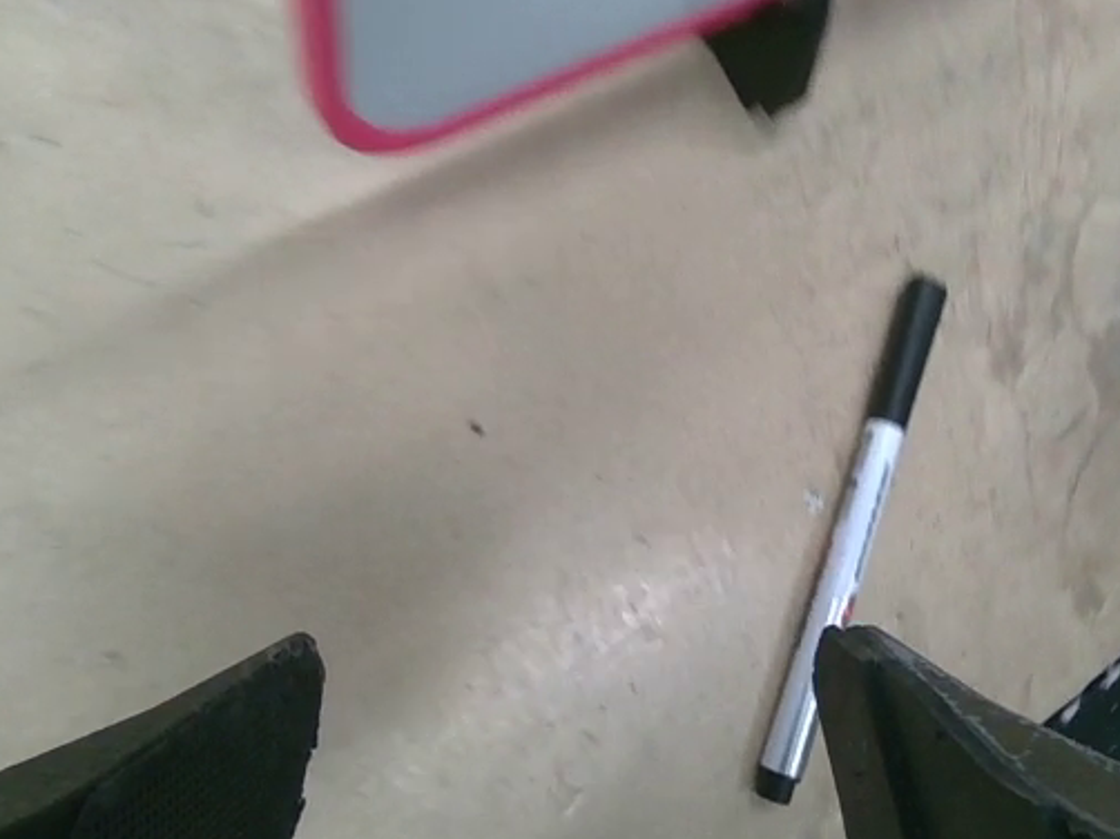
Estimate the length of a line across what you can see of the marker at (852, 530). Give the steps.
Actual size ≈ 14.1 cm
Endpoints: (771, 799), (928, 280)
Size in pixels = √((928 - 771)² + (799 - 280)²) = 542 px
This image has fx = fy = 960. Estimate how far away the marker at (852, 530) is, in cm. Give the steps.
Depth = focal length · actual size / size in pixels = 960 · 14.1 / 542 = 25.0 cm
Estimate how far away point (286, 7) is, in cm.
19.5
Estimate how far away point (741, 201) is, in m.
0.241
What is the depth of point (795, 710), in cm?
24.4
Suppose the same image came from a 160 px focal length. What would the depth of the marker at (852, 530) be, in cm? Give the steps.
Depth = focal length · actual size / size in pixels = 160 · 14.1 / 542 = 4.2 cm
